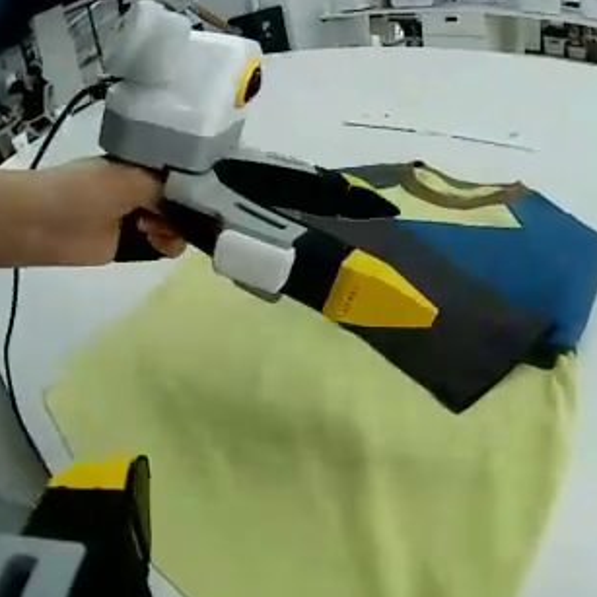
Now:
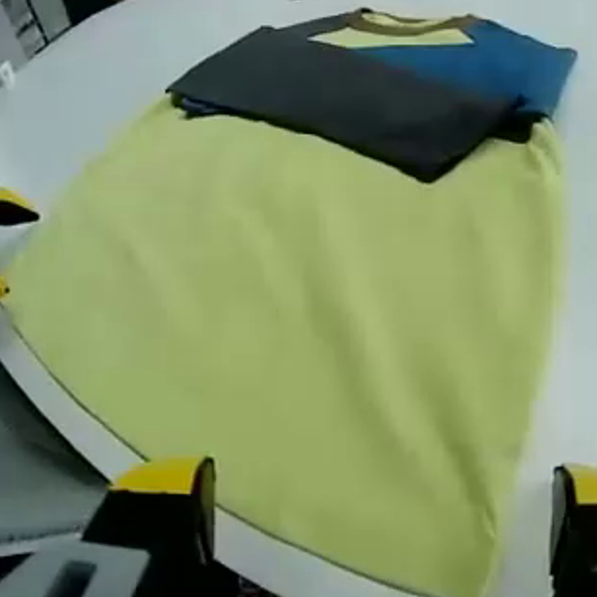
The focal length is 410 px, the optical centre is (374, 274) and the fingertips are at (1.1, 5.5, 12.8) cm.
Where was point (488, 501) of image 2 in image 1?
out of view
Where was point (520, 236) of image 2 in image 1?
[524, 478]
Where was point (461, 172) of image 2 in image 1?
[486, 403]
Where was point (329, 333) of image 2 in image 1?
[356, 550]
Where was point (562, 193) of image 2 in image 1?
[571, 437]
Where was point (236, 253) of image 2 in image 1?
[277, 442]
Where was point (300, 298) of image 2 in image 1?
[332, 504]
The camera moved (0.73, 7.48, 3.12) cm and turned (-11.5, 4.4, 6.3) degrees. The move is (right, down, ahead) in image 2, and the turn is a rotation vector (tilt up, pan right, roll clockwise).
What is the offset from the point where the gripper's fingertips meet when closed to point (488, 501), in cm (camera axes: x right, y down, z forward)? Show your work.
In image 1: out of view, so can't triangulate
Estimated depth ≈ 11.4 cm
Right of the camera ≈ 3.7 cm
Down from the camera ≈ 7.3 cm
From the fingertips = (right, down, depth) - fingertips = (3.7, 7.3, 11.4) - (1.1, 5.5, 12.8) = (2.6, 1.8, -1.4) cm
If I closed now, would that point be between the fingertips? maybe
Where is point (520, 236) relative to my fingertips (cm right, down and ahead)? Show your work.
In image 1: (524, 478)
Lens distortion: too large to triangulate
Estimated depth ≈ 17.2 cm
Right of the camera ≈ 6.4 cm
Down from the camera ≈ -1.7 cm
From the fingertips = (right, down, depth) - fingertips = (6.4, -1.7, 17.2) - (1.1, 5.5, 12.8) = (5.3, -7.2, 4.4) cm
If I closed now, would that point be between the fingertips? no
